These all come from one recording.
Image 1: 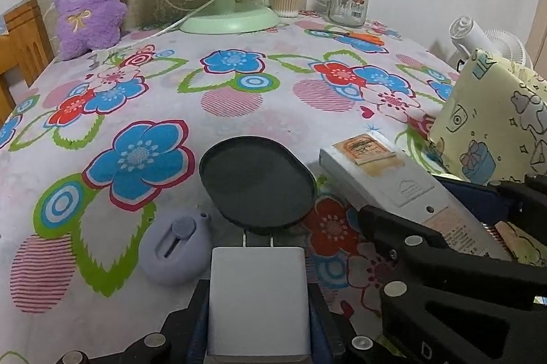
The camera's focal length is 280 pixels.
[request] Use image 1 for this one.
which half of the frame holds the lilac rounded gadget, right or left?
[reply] left
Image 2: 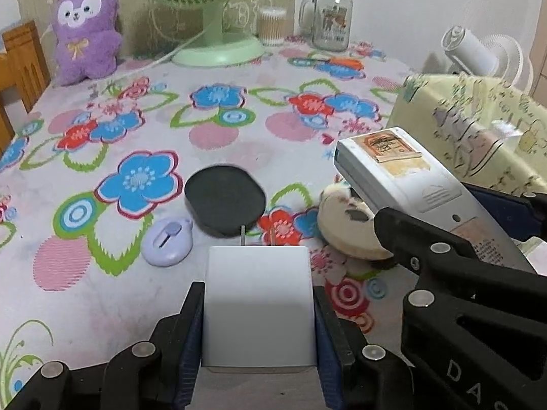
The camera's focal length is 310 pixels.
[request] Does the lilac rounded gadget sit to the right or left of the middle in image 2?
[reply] left
